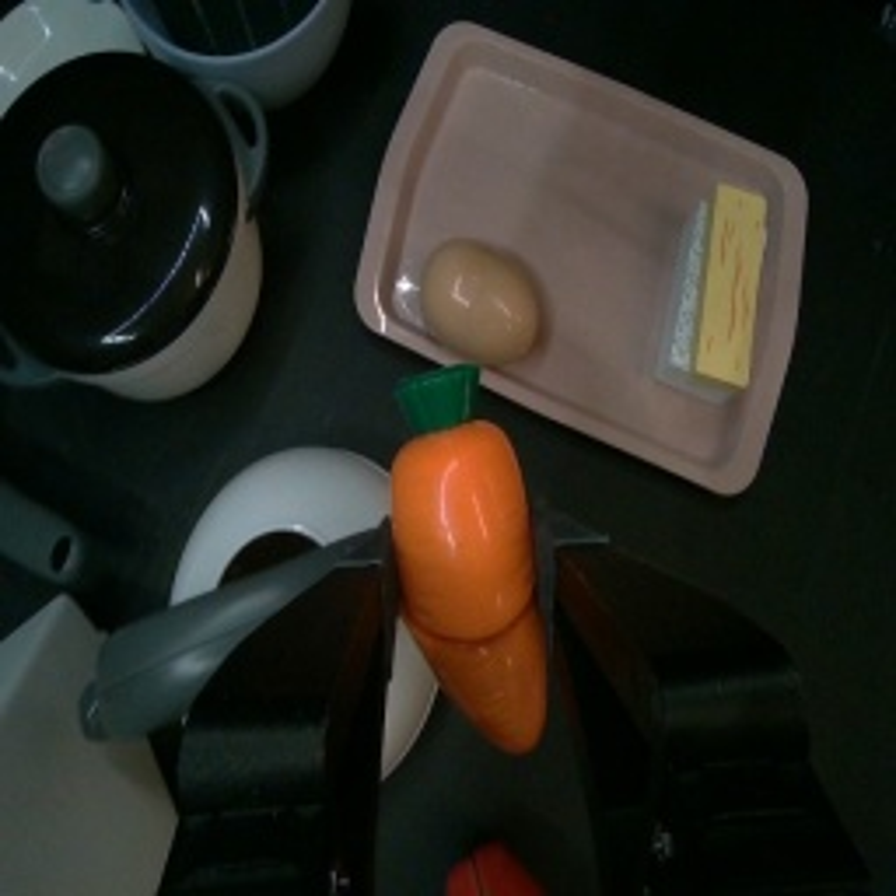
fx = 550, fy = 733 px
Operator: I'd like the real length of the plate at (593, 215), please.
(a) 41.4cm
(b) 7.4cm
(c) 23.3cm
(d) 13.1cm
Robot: (c)
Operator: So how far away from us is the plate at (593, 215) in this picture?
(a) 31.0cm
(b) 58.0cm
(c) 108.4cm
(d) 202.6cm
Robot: (a)
